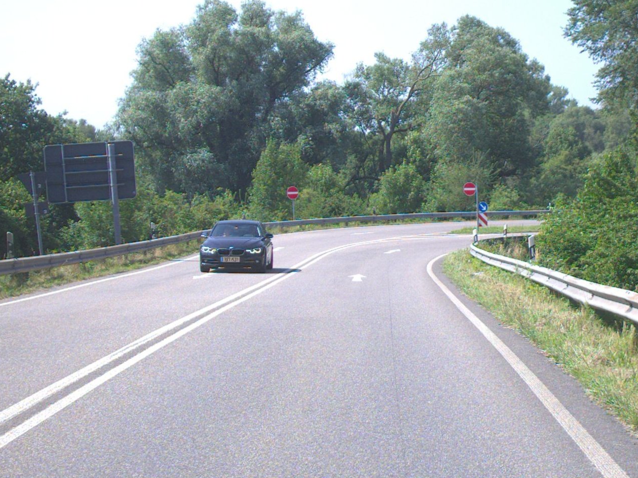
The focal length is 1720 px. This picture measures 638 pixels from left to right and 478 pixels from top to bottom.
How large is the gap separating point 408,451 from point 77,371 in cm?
597

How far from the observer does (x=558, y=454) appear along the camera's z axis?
1106cm

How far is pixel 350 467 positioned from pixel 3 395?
4.80 metres

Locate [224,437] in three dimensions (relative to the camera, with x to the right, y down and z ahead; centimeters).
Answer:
(-65, 135, 1187)

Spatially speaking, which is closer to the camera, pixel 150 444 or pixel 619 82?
pixel 150 444

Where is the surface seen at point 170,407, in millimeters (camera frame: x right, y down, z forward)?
(-1170, 1322, 13673)

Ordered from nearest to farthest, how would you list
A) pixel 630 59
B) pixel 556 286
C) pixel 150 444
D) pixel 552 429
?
pixel 150 444 < pixel 552 429 < pixel 556 286 < pixel 630 59

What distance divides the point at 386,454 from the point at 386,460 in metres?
0.29

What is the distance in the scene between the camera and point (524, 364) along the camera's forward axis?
17.5 metres

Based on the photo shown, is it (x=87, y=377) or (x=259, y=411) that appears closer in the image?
(x=259, y=411)

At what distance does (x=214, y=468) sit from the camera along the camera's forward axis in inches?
407

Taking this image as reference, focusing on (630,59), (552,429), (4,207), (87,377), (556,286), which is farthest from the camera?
(630,59)

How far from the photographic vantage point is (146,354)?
728 inches

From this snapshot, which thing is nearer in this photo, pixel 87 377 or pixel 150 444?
pixel 150 444

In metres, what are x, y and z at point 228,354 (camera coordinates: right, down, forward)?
(-0.97, 1.23, 18.53)

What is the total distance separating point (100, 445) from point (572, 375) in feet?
20.9

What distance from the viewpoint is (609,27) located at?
68.4 m

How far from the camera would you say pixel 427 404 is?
13869 mm

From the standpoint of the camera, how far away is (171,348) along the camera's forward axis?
63.3 feet

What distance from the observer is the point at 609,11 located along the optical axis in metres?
71.5

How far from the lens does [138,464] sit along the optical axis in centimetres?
1057

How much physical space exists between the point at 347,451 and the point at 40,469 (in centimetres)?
204

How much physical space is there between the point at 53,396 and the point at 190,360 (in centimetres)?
370
